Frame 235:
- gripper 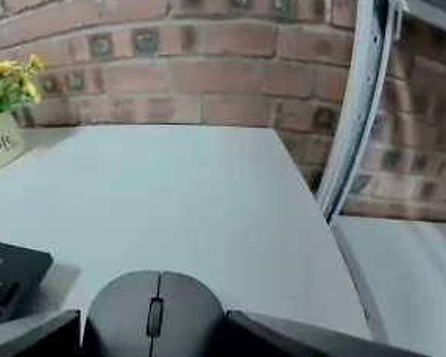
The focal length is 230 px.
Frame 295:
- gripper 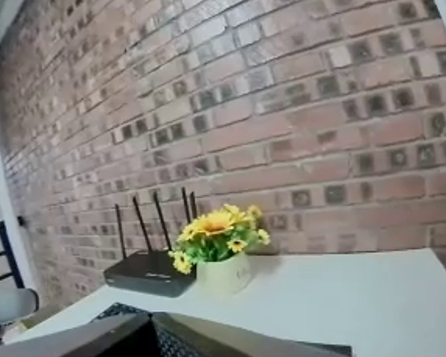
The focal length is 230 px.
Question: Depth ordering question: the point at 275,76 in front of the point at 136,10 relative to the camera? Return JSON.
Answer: {"value": true}

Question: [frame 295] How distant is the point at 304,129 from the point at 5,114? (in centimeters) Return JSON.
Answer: {"value_cm": 191.4}

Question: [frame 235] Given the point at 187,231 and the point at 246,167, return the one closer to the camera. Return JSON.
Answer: {"value": "point at 187,231"}

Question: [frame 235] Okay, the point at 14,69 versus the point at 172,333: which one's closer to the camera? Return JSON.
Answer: {"value": "point at 172,333"}

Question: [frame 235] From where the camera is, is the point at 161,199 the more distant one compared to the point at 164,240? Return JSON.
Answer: {"value": true}

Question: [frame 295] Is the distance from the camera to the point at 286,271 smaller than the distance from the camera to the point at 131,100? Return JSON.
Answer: {"value": true}

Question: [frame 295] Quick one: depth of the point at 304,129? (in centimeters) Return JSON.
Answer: {"value_cm": 56.9}

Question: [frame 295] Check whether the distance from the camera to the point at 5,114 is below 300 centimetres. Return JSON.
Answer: {"value": true}

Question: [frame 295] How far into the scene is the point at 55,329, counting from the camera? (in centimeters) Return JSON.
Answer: {"value_cm": 36.0}

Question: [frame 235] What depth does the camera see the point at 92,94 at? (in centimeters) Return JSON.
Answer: {"value_cm": 37.8}

